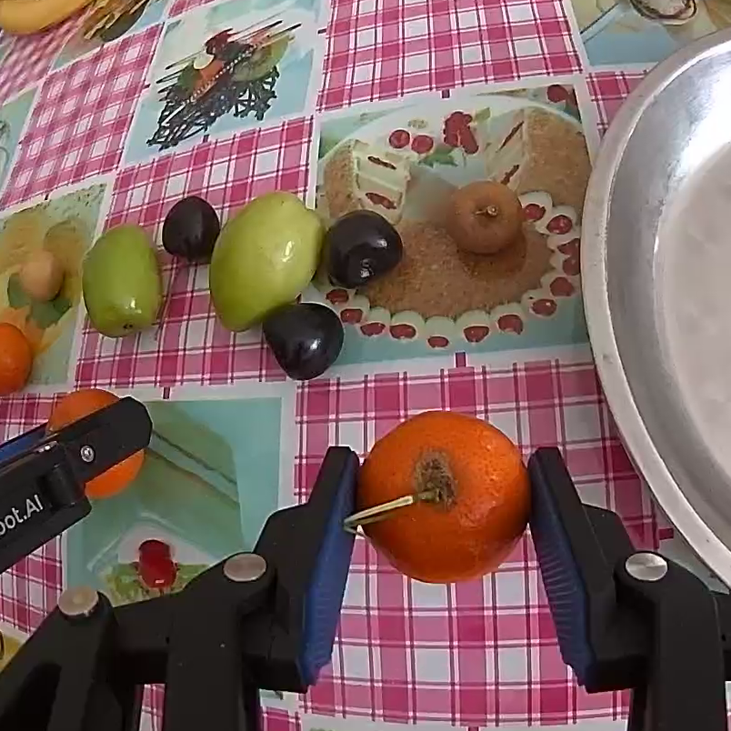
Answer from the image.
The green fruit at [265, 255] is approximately 5 cm in width.
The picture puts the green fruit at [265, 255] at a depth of 18 cm.
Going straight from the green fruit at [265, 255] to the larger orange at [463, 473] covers 11 cm.
